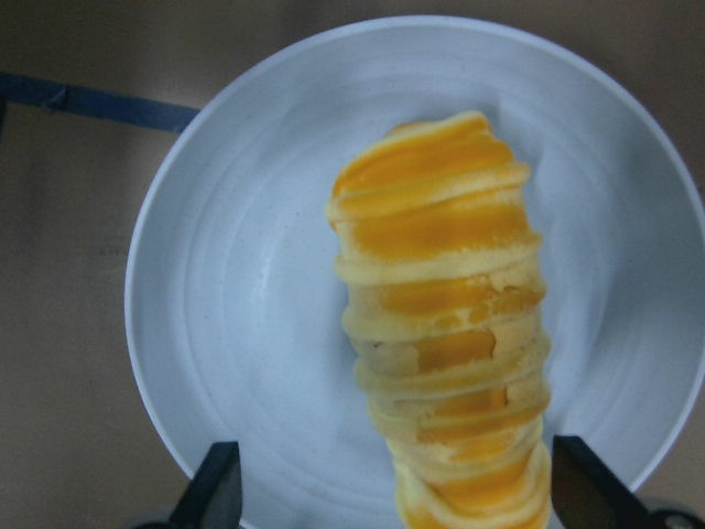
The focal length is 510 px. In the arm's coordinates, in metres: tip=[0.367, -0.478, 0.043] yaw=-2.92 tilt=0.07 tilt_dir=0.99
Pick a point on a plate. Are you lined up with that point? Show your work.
Plate: pixel (243, 355)
Going straight down, the gripper lands at: (392, 440)
Error right in the image ≈ -0.057 m
Error up in the image ≈ 0.016 m
Image right, in the arm's axes = (cos(yaw), sin(yaw)) = (cos(-2.92), sin(-2.92)) = (-0.976, -0.220)
Image up, in the arm's axes = (-sin(yaw), cos(yaw)) = (0.220, -0.976)
Move = error right × image right + error up × image up = -0.057 × (-0.976, -0.220) + 0.016 × (0.220, -0.976) = (0.059, -0.003) m
New position = tip + move = (0.367, -0.478) + (0.059, -0.003) = (0.426, -0.481) m
Length of the move = √(0.059² + (-0.003)²) = 0.059 m
Lined up (within 0.02 m)? 0.059 ≥ 0.02, so no
